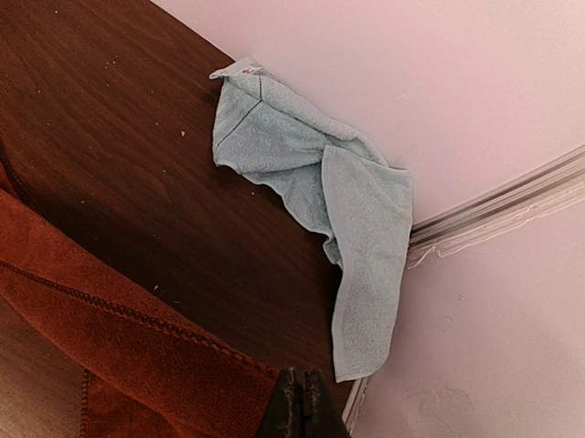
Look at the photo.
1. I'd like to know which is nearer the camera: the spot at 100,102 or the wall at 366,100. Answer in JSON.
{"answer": "spot at 100,102"}
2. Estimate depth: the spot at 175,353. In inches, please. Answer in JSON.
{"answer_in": 4.7}
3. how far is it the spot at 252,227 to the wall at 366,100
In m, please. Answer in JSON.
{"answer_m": 0.223}
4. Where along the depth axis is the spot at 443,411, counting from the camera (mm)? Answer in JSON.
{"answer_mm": 273}
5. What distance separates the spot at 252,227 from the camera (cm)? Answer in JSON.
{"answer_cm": 33.4}
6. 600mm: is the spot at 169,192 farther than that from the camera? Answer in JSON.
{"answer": false}
